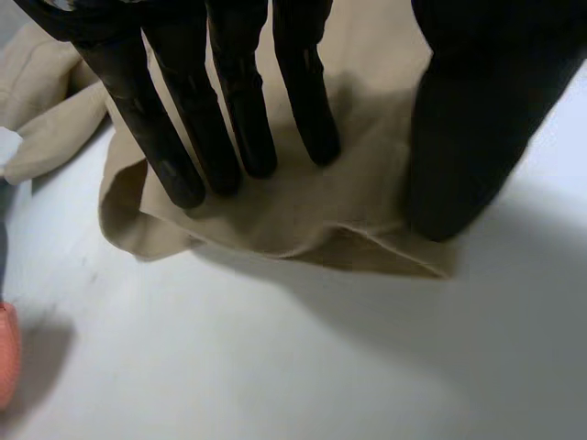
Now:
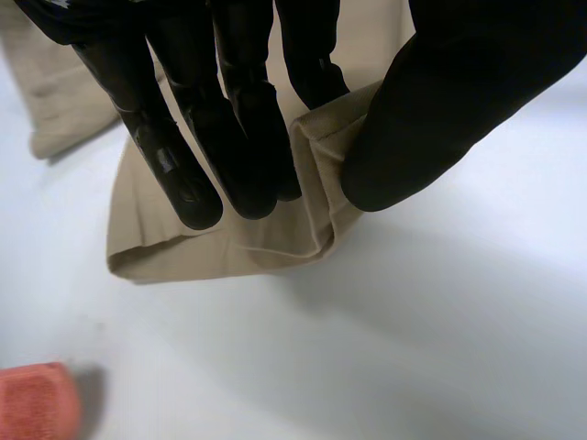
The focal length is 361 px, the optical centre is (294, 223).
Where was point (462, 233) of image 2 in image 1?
out of view
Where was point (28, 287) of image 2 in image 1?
[55, 213]
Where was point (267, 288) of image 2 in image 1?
[286, 300]
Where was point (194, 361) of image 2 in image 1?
[163, 366]
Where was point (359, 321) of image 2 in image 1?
[417, 412]
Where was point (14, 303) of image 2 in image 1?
[38, 226]
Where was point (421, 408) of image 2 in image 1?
out of view
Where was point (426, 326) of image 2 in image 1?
out of view
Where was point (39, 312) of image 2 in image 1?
[52, 242]
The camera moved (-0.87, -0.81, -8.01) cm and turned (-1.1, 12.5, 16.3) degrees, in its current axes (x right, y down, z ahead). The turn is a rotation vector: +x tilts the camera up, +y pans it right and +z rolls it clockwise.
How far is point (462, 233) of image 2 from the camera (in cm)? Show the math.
Match in image 1: out of view, so can't triangulate
Depth ≈ 18.4 cm
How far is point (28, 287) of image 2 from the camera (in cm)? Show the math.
Match in image 1: (55, 213)
Lens distortion: small
Without the rotation = (55, 213) rotated by (1.1, -12.5, -16.3) degrees = (-71, 297)
Parallax in x = -71 − 28 = -99 px
Pixels from centre = -71 − 294 = -365 px
Depth = (focal length × move right − pixels from centre × move ahead) / parallax = (361 × (-0.87) − (-365) × (-8.01)) / (-99) = (-314.07 − 2923.65) / (-99) = -3237.72 / (-99) = 32.7 cm
